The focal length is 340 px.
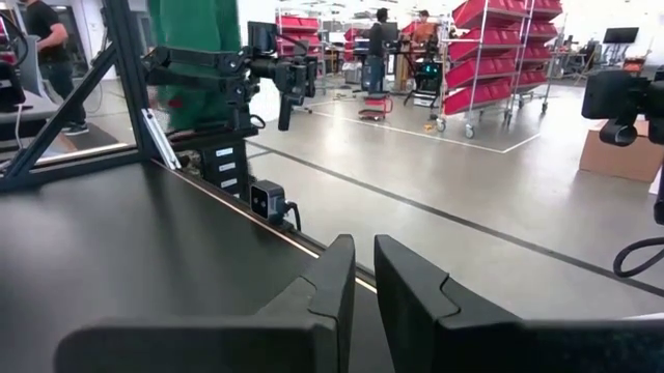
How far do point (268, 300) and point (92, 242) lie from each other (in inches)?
10.58

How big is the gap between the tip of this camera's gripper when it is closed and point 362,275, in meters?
0.27

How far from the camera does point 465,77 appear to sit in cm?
444.9

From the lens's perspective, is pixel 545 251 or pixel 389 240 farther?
pixel 545 251

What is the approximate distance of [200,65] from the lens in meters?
0.78

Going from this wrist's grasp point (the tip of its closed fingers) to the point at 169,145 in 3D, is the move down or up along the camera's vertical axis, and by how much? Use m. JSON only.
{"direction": "up", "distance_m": 0.122}

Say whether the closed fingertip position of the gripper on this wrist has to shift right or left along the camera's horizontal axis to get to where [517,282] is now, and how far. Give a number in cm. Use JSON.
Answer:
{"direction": "right", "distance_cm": 95.9}

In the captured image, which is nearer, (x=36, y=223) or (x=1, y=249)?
(x=1, y=249)

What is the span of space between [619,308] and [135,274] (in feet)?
6.80

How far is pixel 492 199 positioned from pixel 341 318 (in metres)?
2.90

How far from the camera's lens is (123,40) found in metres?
0.66

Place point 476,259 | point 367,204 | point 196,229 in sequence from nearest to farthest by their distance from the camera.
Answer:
point 196,229 → point 476,259 → point 367,204

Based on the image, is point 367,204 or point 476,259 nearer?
point 476,259

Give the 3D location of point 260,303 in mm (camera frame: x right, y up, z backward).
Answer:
(-74, -112, -333)

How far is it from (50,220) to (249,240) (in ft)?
1.02

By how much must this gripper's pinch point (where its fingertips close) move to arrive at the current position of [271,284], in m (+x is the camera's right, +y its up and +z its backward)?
(-0.078, -0.081, -0.247)

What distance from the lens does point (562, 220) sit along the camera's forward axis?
2.37 metres

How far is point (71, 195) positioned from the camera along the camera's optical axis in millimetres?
563

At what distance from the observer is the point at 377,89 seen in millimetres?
5447

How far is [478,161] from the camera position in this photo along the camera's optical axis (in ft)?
11.44

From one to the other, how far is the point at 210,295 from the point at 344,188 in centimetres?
254.4

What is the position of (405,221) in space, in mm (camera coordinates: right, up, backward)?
(494, -220, -2372)

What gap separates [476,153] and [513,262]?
6.620ft

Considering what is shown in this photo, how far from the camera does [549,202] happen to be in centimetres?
262.0

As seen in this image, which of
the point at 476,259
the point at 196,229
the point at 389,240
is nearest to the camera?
the point at 389,240

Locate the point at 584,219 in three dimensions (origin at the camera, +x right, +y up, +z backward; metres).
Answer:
(1.789, -0.209, -2.383)

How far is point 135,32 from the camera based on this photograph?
2.188 ft
